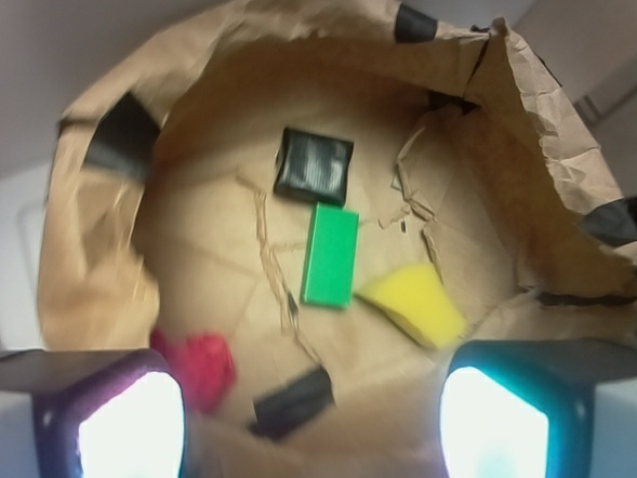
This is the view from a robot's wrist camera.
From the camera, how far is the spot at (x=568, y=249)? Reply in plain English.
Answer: From the lens, the spot at (x=568, y=249) is about 20.7 centimeters away.
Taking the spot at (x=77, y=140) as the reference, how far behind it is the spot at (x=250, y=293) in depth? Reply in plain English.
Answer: How much farther the spot at (x=250, y=293) is than the spot at (x=77, y=140) from the camera: 9.9 centimeters.
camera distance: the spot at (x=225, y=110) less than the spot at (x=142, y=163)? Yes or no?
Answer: No.
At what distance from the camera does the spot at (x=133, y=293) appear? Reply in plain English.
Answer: The spot at (x=133, y=293) has a depth from the camera of 12.5 centimeters.
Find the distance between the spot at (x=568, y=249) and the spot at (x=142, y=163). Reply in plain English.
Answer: Measured in 3D, the distance from the spot at (x=568, y=249) to the spot at (x=142, y=163) is 23.2 centimeters.
